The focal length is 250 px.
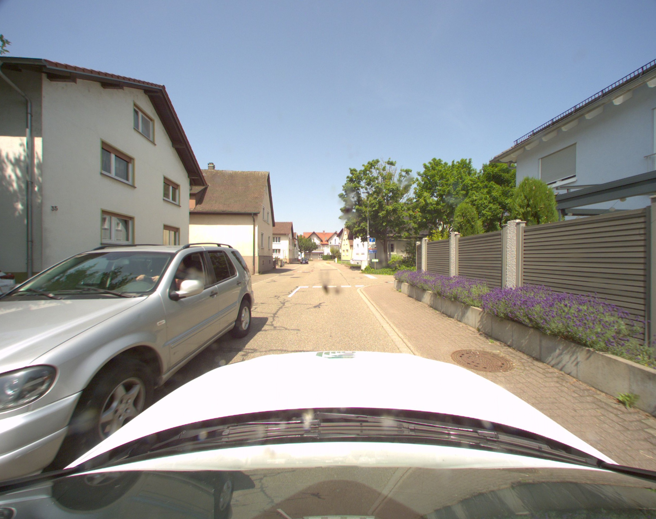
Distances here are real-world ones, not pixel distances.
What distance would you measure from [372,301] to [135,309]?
21.9ft

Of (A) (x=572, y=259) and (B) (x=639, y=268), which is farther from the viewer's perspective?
(A) (x=572, y=259)

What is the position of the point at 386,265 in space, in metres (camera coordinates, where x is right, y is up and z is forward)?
(5.60, -0.81, 25.33)

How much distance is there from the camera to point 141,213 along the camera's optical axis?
481 inches

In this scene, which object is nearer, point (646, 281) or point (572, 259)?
point (646, 281)

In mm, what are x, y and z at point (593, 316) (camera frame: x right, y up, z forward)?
(2995, -663, 2822)

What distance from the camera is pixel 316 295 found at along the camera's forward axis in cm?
980

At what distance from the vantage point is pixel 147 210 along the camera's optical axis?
12655mm

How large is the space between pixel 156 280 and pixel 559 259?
637 cm

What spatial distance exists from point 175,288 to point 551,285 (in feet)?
18.0

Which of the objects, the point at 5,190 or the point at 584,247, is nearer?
the point at 584,247

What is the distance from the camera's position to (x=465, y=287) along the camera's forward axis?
17.4 feet

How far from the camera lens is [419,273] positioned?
28.3ft

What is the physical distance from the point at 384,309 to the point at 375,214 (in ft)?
54.7

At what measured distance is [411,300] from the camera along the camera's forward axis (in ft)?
26.3

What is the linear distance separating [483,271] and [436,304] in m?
1.54

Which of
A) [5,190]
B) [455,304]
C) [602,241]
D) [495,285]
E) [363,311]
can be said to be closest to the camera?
[602,241]

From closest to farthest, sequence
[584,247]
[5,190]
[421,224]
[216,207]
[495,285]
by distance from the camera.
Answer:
[584,247] < [495,285] < [5,190] < [216,207] < [421,224]

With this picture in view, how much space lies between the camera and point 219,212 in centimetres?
2052

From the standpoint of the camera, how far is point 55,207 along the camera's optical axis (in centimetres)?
795

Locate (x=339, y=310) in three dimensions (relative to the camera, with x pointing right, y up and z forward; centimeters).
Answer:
(18, -147, 694)

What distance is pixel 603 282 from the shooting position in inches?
127

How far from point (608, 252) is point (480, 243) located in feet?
8.95
